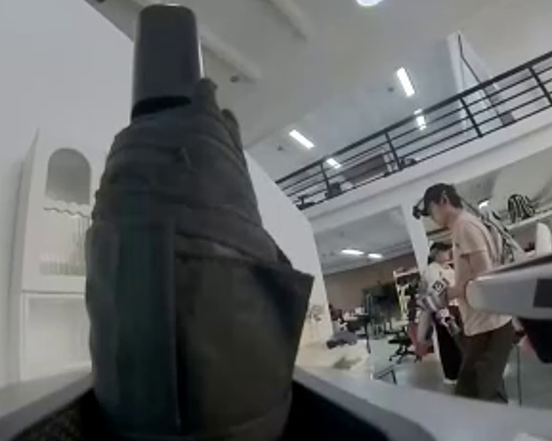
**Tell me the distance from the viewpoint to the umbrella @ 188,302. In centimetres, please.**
6.7 centimetres

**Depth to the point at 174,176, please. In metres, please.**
0.072 metres

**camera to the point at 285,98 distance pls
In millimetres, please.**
6336 millimetres

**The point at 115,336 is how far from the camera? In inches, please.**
2.5 inches

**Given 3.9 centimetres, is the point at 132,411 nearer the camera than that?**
no

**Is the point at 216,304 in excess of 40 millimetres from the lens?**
yes

